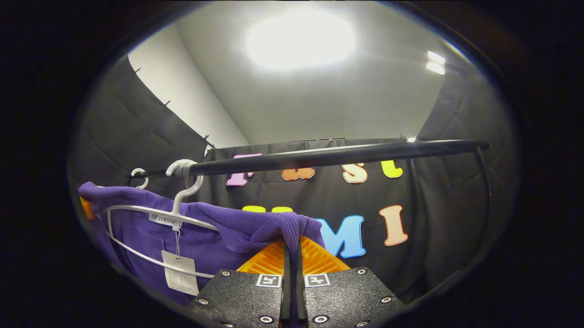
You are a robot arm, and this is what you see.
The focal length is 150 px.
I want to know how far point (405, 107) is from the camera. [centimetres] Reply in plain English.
From the viewpoint of this photo, point (405, 107) is 167.7 centimetres away.
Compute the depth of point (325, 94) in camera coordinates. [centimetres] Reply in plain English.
From the viewpoint of this photo, point (325, 94) is 178.9 centimetres away.
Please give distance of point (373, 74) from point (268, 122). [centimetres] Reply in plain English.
Point (268, 122) lies at a distance from point (373, 74) of about 188.5 centimetres.
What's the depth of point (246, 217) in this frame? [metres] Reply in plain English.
The camera is separated from point (246, 217) by 0.133 metres.
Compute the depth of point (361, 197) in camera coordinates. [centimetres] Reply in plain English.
In camera coordinates, point (361, 197) has a depth of 79.1 centimetres.
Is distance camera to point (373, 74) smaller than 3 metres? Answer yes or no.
Yes.
